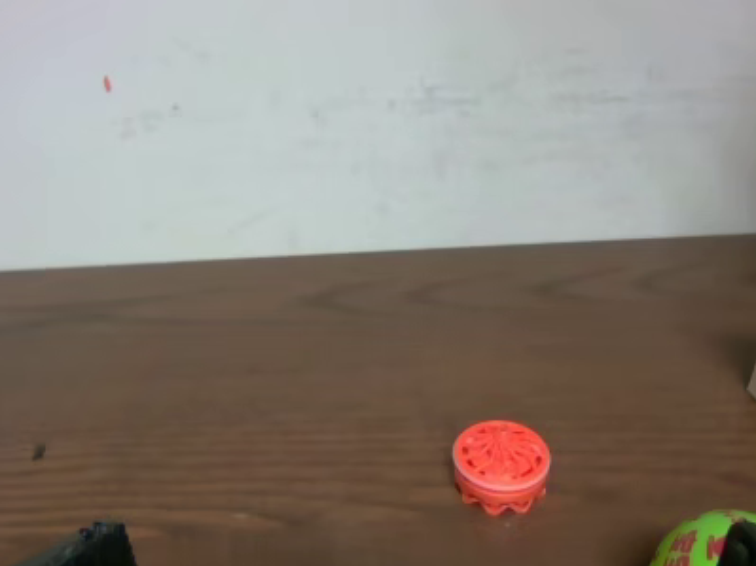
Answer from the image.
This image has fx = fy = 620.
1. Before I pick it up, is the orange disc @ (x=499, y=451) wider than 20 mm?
Yes
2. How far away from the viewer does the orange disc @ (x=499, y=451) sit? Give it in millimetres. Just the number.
332
